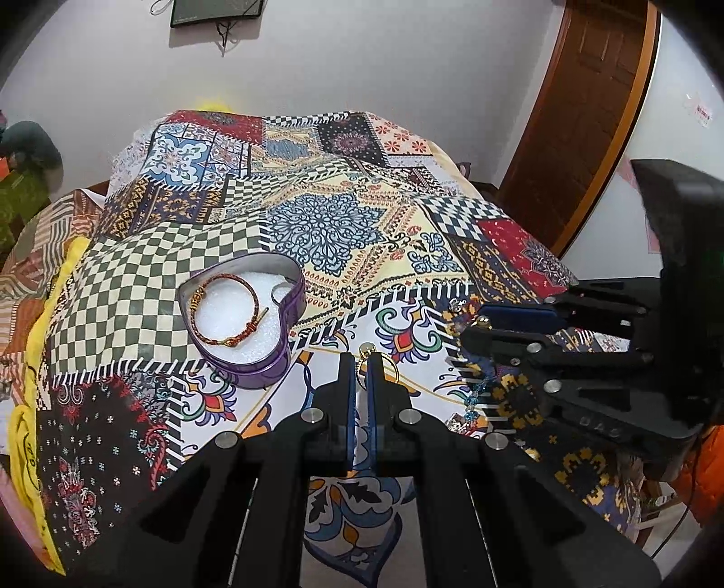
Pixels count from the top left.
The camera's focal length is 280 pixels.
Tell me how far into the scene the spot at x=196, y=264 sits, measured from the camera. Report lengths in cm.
22.4
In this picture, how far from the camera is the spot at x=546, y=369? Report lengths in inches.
4.1
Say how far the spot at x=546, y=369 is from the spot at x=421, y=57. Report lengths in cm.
163.2
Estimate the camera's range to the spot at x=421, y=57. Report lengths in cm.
107.3
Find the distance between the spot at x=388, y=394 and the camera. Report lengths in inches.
3.8
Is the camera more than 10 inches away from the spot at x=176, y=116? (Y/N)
Y
